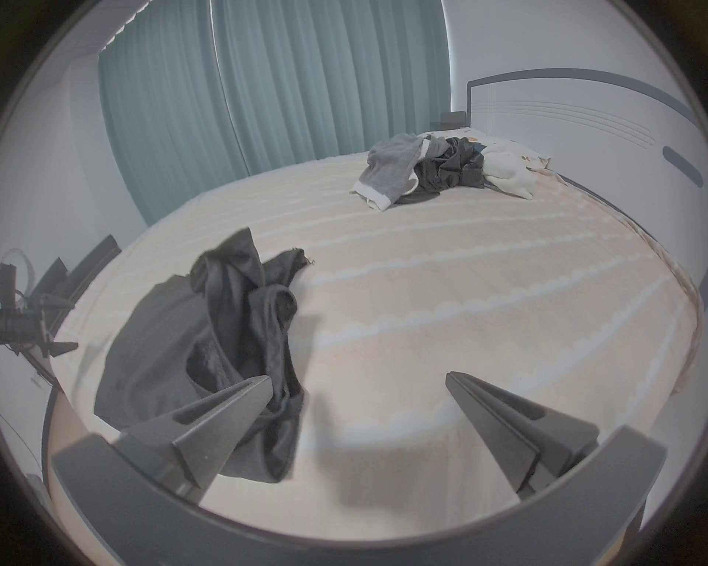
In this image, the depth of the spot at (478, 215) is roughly 280mm.
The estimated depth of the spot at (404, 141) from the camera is 342mm.
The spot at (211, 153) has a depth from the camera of 1215mm.
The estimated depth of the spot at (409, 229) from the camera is 264mm.
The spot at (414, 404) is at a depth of 106mm.
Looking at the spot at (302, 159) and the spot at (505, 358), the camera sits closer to the spot at (505, 358).
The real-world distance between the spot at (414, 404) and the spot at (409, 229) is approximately 224mm.
